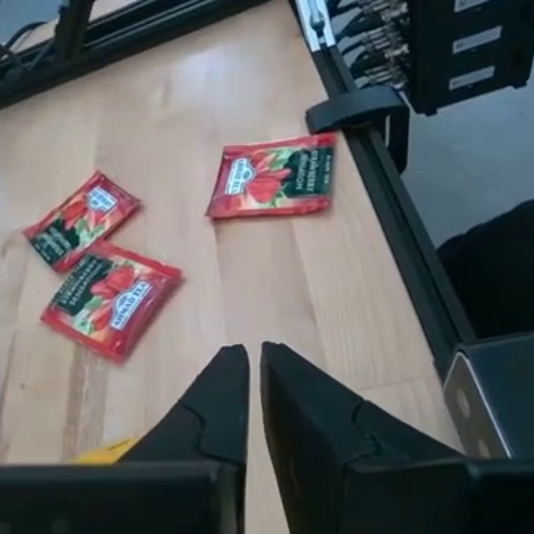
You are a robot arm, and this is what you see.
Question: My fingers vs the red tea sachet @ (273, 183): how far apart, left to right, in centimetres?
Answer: right by 3.2

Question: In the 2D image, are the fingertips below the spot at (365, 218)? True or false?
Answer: True.

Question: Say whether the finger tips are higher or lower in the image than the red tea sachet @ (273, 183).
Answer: Lower.

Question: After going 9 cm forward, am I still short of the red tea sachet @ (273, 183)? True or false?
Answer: True.

